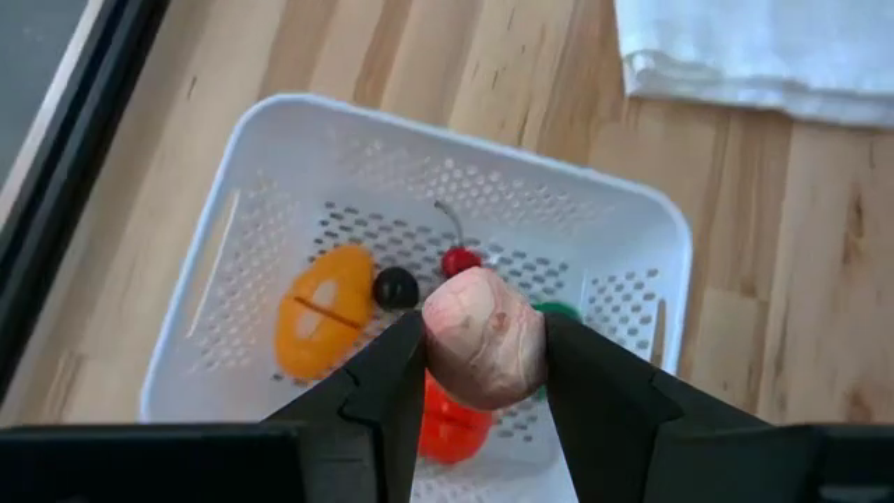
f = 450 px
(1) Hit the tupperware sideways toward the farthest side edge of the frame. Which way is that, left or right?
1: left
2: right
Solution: 1
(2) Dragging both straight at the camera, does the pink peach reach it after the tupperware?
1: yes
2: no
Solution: 2
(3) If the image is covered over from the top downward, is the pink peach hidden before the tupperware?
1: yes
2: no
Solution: 2
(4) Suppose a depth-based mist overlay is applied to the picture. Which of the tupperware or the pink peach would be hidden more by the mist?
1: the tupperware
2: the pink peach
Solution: 1
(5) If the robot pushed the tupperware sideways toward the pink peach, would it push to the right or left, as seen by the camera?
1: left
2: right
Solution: 1
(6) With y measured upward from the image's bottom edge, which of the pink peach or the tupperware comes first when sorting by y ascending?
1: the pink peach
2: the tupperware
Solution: 1
